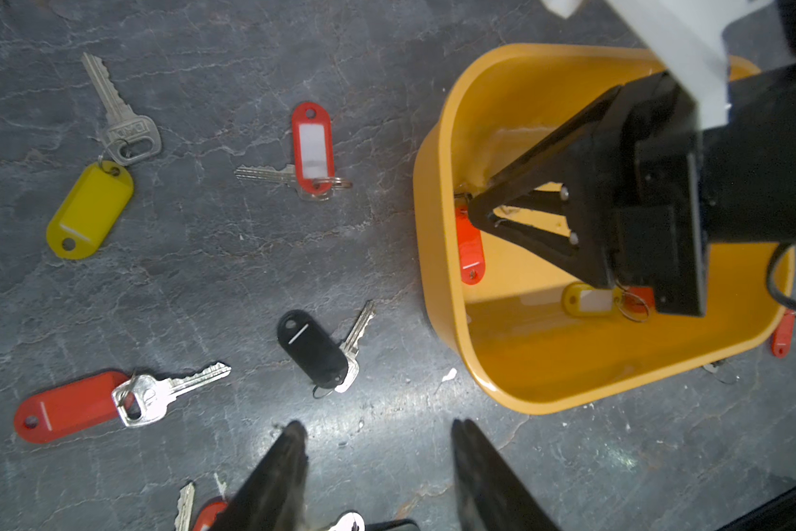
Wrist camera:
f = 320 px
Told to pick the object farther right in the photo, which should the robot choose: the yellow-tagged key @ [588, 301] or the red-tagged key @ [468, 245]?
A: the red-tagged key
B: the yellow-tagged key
B: the yellow-tagged key

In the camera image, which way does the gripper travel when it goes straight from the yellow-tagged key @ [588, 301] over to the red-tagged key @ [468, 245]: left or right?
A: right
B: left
B: left

